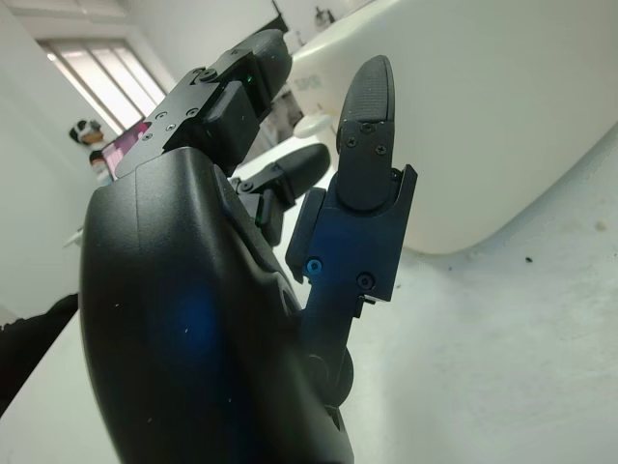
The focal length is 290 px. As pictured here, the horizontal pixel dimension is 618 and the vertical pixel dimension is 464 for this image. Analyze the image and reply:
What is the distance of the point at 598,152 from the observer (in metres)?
0.193

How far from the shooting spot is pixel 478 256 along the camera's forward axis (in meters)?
0.192

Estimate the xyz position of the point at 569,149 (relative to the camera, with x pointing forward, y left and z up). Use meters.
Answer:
(0.180, -0.171, 0.048)

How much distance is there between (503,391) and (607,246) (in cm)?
9.7

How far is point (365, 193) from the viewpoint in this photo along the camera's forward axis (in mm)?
75

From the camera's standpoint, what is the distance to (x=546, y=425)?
0.373ft

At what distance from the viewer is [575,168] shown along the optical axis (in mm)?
195

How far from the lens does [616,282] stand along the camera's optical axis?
13.4 cm

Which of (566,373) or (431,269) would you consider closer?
(566,373)

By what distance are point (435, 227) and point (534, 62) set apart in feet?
0.339

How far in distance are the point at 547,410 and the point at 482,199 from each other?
0.112 meters

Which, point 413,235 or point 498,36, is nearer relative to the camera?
point 498,36

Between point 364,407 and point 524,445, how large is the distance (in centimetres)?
7.6

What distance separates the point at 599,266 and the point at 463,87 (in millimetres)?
116

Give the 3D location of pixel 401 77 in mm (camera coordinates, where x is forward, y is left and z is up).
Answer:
(140, -49, 72)

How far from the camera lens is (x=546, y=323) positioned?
5.56 inches

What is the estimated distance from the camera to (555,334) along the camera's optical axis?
0.443 ft

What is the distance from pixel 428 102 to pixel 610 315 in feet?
0.429

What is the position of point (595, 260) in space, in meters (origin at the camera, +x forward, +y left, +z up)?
(0.148, -0.155, -0.019)

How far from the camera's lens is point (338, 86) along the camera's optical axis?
150mm
